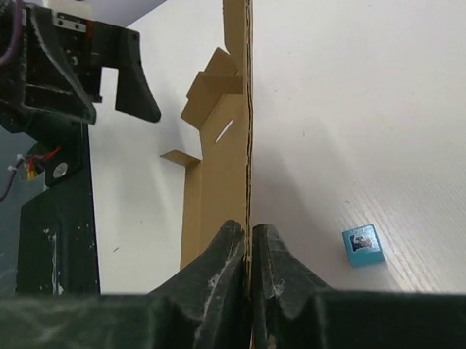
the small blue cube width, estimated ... 1 inch.
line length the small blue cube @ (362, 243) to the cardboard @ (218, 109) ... 8 inches.
